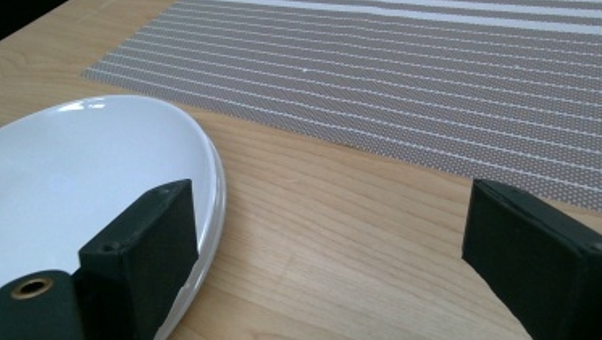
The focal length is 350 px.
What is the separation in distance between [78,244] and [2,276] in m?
0.041

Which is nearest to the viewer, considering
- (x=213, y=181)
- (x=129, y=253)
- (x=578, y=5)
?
(x=129, y=253)

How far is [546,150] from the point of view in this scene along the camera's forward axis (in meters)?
0.185

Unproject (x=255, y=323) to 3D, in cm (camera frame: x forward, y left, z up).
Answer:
(15.4, 2.0, -6.8)

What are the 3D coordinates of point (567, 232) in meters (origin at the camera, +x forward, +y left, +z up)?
(0.066, -0.050, -0.012)

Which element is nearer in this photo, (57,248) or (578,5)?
(57,248)

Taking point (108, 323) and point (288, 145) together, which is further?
point (288, 145)

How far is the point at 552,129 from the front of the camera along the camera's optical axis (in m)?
0.193

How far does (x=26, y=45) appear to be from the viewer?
38.8 centimetres

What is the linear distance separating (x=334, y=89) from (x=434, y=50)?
0.081m

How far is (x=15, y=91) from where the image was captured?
0.326 metres

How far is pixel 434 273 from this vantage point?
0.154m

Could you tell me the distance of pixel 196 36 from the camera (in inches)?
13.09

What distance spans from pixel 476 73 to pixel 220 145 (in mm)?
176

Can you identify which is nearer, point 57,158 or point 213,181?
point 213,181

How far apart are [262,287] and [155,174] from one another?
9.9 cm

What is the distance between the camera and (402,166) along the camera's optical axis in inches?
7.65

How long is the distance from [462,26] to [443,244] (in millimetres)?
191

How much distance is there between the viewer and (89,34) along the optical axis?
0.379m

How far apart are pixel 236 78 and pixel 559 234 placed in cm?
24.7

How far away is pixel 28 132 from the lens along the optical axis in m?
0.232

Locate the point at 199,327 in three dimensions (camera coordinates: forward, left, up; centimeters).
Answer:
(15.7, 4.6, -7.2)

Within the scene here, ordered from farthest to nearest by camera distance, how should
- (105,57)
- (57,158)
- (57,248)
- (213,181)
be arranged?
1. (105,57)
2. (57,158)
3. (57,248)
4. (213,181)
